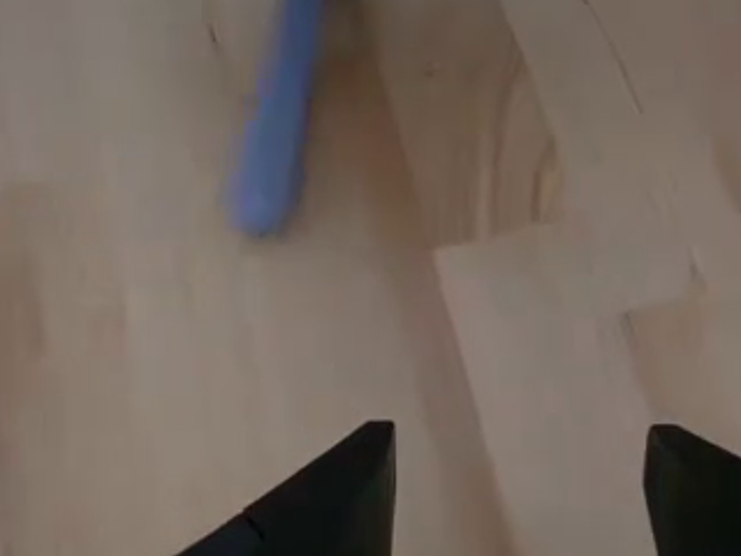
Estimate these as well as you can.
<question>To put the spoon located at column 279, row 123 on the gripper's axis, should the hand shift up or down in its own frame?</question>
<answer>up</answer>
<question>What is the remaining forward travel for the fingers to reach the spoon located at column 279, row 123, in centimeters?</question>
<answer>13.9</answer>
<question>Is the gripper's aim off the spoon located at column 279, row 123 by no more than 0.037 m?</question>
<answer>No.</answer>
